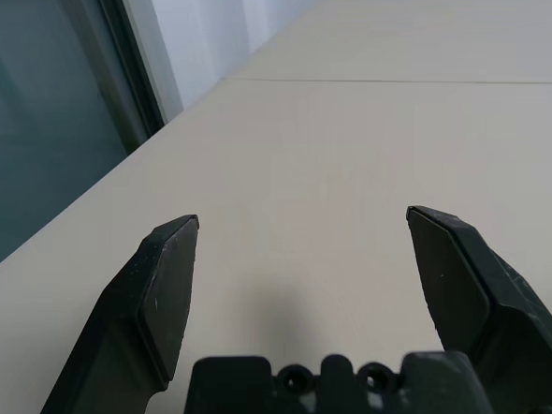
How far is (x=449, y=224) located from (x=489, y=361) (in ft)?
0.116

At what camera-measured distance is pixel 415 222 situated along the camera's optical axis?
0.386ft

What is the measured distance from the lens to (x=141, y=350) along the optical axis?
81 mm

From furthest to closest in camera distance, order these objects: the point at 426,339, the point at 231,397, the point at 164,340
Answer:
the point at 426,339 > the point at 164,340 > the point at 231,397

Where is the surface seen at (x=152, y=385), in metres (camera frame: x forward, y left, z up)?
(0.087, 0.029, -0.042)

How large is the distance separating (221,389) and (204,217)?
235mm

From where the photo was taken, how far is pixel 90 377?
0.066 meters

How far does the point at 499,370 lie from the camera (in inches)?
3.05

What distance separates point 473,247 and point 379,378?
0.047 metres

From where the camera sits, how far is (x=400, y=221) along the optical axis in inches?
10.16

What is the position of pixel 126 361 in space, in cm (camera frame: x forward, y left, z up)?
(7.8, 3.2, -3.3)

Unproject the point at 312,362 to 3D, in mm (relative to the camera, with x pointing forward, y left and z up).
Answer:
(183, -18, -78)

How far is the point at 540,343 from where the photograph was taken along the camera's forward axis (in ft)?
0.223

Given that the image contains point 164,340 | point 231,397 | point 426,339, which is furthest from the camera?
point 426,339

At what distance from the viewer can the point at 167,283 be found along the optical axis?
0.094 m

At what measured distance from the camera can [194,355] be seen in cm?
19.4

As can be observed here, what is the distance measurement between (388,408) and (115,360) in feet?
0.174

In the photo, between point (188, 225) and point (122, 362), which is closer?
point (122, 362)

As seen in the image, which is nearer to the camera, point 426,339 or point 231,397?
point 231,397

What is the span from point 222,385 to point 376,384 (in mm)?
26

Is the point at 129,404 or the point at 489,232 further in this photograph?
the point at 489,232

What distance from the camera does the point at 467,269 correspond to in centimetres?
8.7

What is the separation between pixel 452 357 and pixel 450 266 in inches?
1.45
